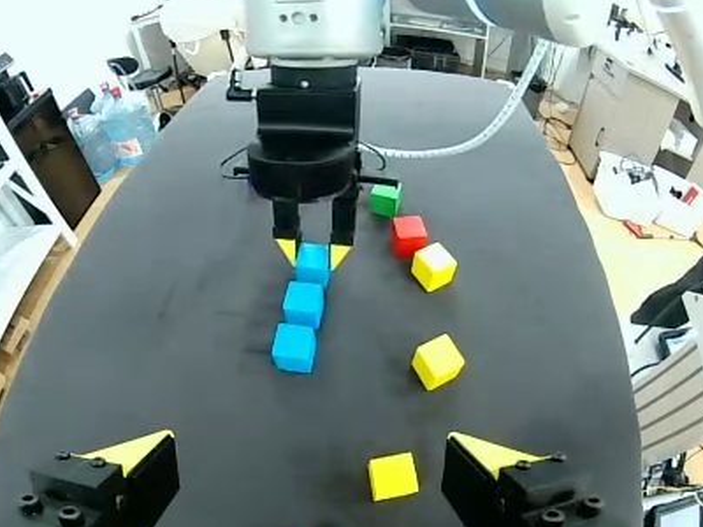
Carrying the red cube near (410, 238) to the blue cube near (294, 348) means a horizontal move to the left in the frame.
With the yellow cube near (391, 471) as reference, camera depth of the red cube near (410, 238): farther.
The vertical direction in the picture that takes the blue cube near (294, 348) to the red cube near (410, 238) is up.
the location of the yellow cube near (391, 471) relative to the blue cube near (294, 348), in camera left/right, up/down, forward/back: 70 mm right, 82 mm down and 65 mm back
